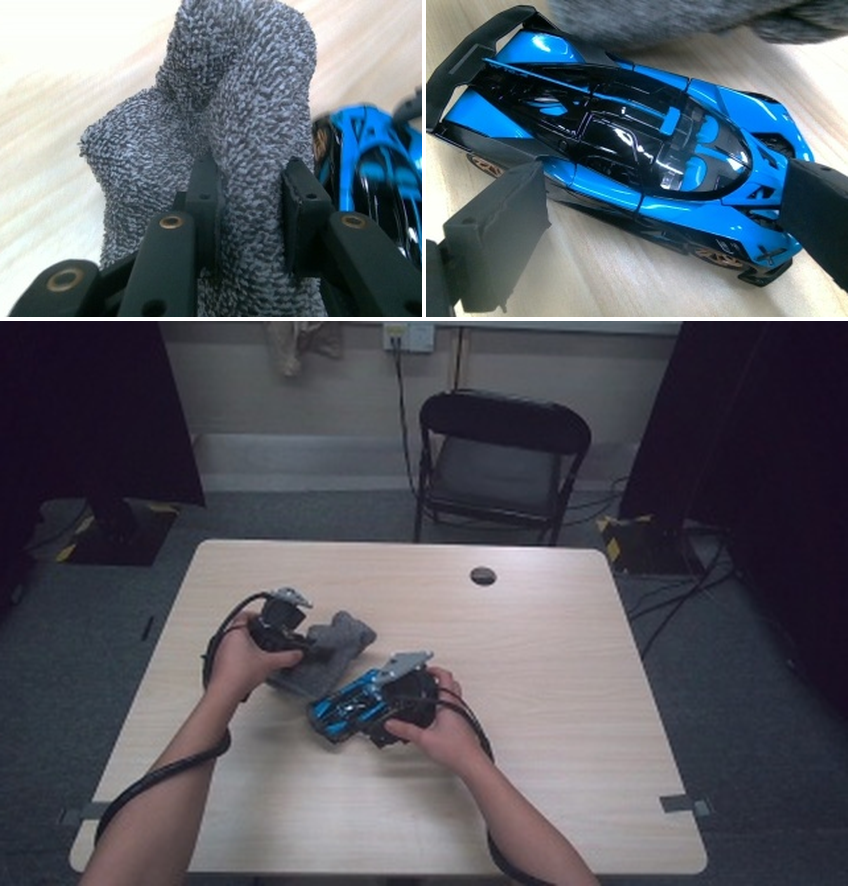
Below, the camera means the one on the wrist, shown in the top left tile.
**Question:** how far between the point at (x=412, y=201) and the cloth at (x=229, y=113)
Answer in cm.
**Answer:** approx. 10.9 cm

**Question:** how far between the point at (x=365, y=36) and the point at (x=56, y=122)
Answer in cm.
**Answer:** approx. 22.9 cm

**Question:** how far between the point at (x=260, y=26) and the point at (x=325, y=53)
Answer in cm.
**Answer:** approx. 14.7 cm

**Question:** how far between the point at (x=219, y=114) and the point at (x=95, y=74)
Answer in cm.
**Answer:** approx. 11.8 cm

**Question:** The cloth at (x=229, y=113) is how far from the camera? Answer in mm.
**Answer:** approx. 84 mm

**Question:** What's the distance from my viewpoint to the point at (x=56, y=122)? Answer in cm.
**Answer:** approx. 15.9 cm

